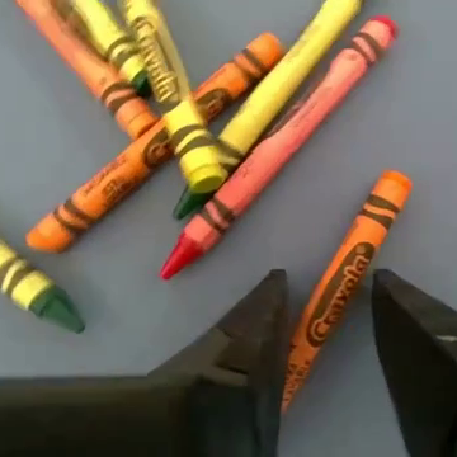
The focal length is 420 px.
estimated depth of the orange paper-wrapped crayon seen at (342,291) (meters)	0.10
